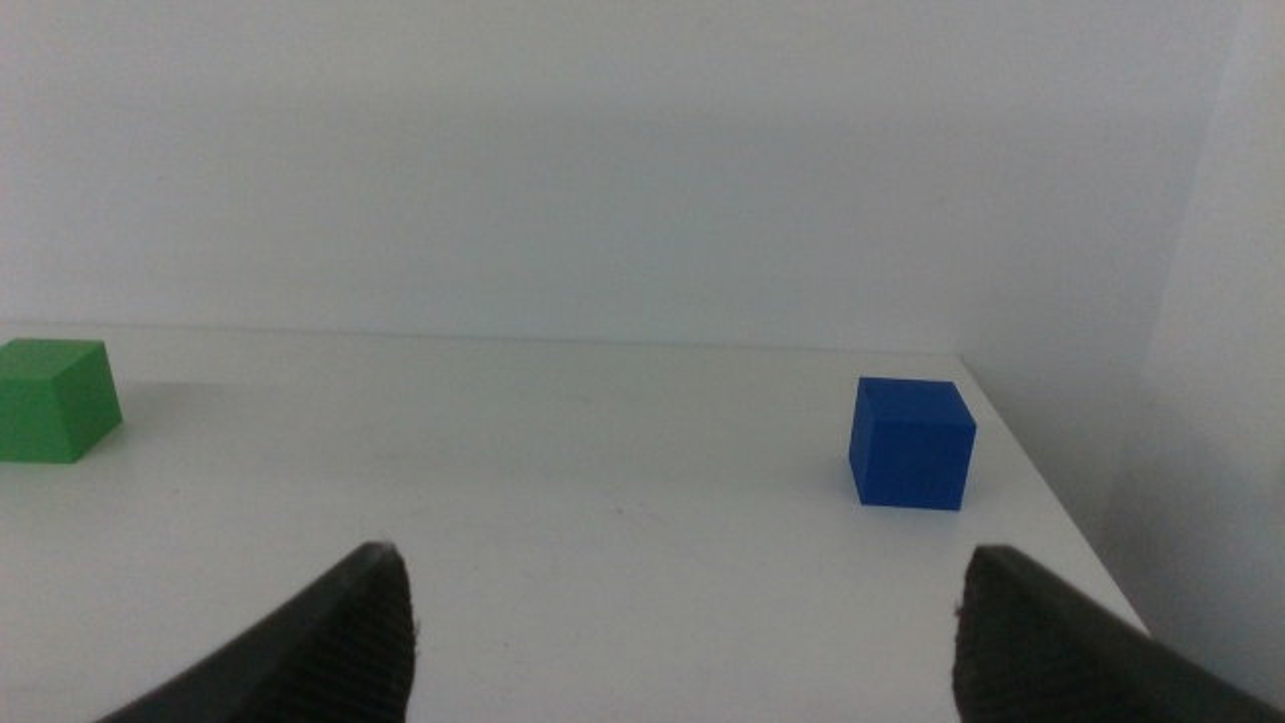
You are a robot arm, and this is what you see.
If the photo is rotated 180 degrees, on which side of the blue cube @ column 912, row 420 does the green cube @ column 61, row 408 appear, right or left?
right

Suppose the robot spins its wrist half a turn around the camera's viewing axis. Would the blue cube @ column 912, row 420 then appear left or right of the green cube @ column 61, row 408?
left

